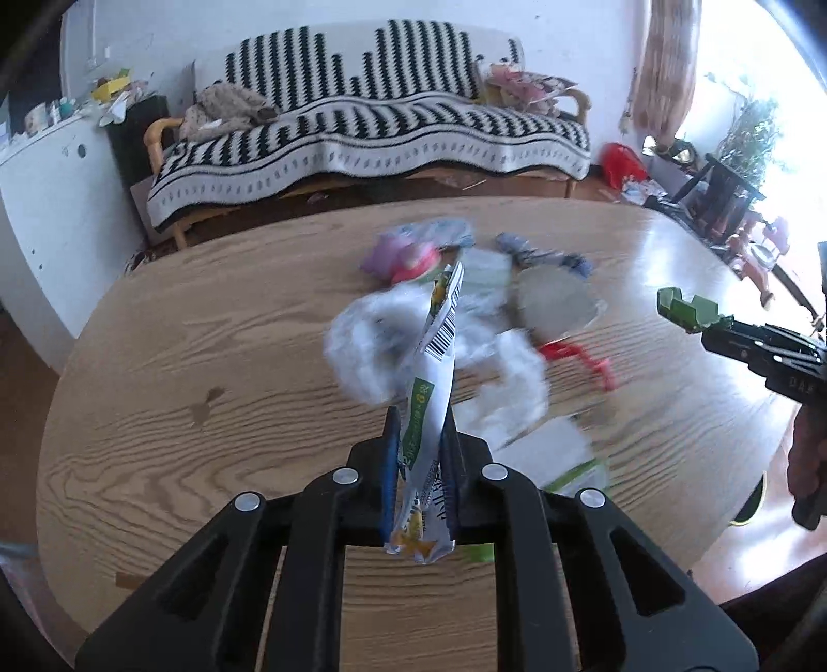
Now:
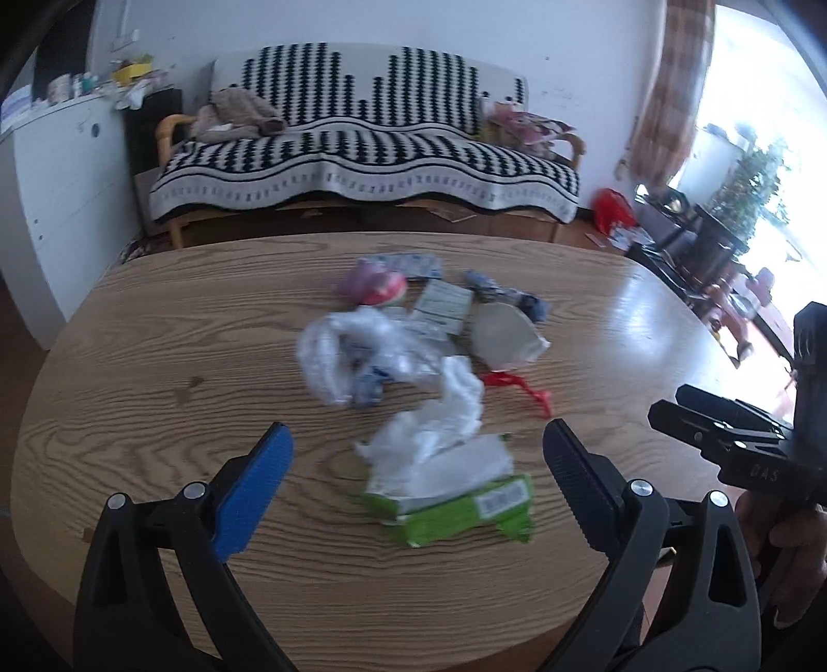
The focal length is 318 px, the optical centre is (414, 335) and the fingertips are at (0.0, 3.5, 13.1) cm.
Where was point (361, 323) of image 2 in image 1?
[400, 304]
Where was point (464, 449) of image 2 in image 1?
[535, 439]
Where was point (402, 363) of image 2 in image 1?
[459, 345]
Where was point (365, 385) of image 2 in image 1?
[410, 377]
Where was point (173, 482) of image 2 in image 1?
[204, 513]
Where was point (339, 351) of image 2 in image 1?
[377, 339]
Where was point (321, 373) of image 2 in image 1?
[357, 367]
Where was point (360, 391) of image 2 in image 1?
[404, 383]
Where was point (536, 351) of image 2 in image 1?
[595, 315]
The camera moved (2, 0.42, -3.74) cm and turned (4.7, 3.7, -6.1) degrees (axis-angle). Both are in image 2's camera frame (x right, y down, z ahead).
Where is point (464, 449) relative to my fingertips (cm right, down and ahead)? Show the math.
Same point in image 1: (535, 439)
Lens distortion: too large to triangulate
Depth by eye: about 22.2 cm
Right of the camera: about 3.7 cm
Down from the camera: about 8.4 cm
Offset = (right, down, depth) - fingertips = (3.7, 8.4, 22.2) - (0.0, 3.5, 13.1) = (3.7, 4.9, 9.1) cm
Would closing now pinch that exact spot? no
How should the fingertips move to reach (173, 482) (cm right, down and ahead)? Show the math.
Same point in image 1: (204, 513)
Lens distortion: large, but it has little effect on this depth
With the camera's turn undone = (204, 513) rotated by (-4.7, -3.7, 6.1) degrees = (140, 532)
Disparity in y = 532 - 482 = 50 px
Pixels from centre = 532 - 335 = 197 px
Depth = (focal length * move down - pixels from centre * move ahead) / disparity = (318 * 0.42 - 197 * (-3.74)) / 50 = (133.56 - (-736.78)) / 50 = 870.34 / 50 = 17.4 cm
Right of the camera: about -18.7 cm
Down from the camera: about 11.4 cm
Offset = (right, down, depth) - fingertips = (-18.7, 11.4, 17.4) - (0.0, 3.5, 13.1) = (-18.7, 7.9, 4.3) cm
Would closing now pinch that exact spot? no
